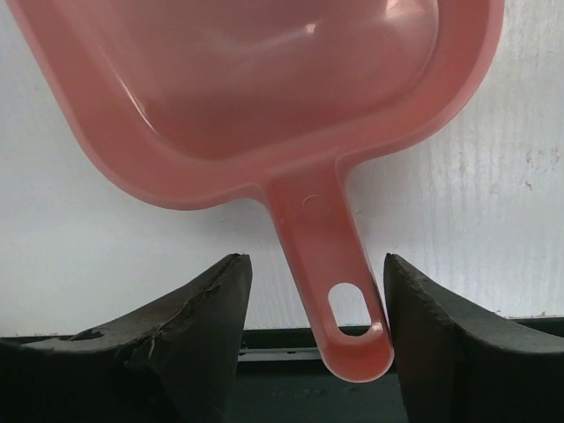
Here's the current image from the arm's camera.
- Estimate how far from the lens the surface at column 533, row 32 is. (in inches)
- The depth is 4.7 in.
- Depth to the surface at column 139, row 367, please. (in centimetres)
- It's about 6.3 cm away.
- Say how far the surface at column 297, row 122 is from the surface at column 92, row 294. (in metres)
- Roughly 0.142 m in a straight line.
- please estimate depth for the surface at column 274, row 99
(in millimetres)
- That's 141 mm.
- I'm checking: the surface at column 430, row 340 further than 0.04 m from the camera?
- yes
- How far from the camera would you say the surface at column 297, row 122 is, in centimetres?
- Maybe 14.3 cm.
